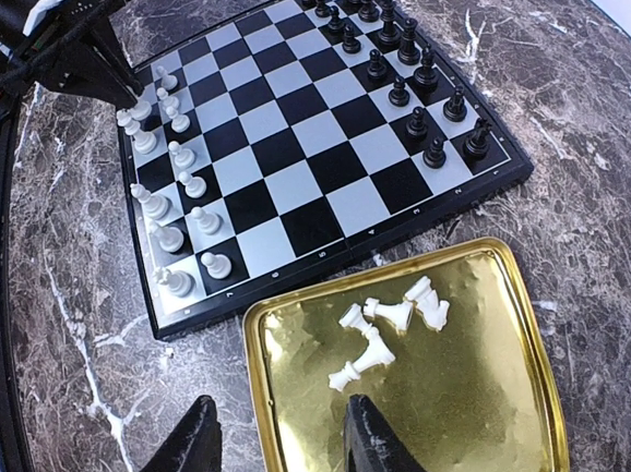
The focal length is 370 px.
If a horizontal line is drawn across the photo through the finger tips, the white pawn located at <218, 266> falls above it.
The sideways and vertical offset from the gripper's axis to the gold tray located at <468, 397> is 11.1 cm right and 8.6 cm down.
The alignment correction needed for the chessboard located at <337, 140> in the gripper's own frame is 3.9 cm right and 3.0 cm up.
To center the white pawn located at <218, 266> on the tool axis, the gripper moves 3.9 cm left and 3.7 cm down.
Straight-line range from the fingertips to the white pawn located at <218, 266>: 14.6 cm.
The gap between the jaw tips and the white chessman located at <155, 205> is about 20.2 cm.
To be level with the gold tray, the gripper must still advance 6.2 cm.
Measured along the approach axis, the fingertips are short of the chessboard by 19.4 cm.
